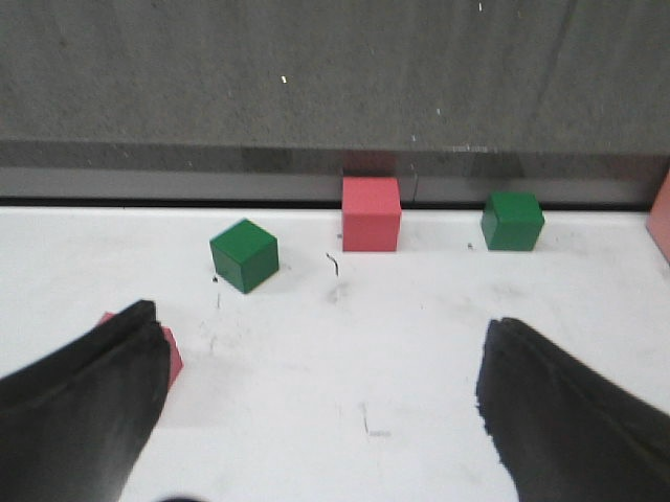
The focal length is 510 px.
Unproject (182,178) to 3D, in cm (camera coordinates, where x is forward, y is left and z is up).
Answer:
(58.7, 17.5, 5.6)

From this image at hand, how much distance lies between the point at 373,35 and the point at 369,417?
0.556 m

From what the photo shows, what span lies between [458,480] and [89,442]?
0.371 meters

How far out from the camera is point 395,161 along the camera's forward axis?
21.99 inches

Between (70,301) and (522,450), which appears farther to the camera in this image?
(70,301)

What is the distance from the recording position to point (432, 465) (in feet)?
1.307

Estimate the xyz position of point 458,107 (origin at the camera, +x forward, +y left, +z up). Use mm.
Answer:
(611, -145, 143)

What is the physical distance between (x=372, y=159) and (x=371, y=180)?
2.3 centimetres

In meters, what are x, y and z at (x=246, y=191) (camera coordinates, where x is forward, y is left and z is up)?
(0.601, 0.105, 0.042)

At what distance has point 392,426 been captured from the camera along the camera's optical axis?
0.420 metres

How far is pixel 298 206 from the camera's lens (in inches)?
24.34

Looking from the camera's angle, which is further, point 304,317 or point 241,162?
point 241,162

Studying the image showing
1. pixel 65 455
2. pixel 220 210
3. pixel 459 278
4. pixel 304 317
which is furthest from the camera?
pixel 220 210

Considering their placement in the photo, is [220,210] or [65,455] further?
[220,210]

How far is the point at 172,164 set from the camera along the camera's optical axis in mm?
567

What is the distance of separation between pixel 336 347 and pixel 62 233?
33.9cm

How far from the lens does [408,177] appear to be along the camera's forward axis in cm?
57.6

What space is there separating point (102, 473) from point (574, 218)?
0.617m

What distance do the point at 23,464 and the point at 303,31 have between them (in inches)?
30.27

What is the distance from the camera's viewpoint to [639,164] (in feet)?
1.838

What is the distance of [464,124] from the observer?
0.583 metres

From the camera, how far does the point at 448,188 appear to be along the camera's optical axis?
1.954 feet

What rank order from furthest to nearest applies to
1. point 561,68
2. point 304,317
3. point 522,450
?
point 561,68 → point 304,317 → point 522,450
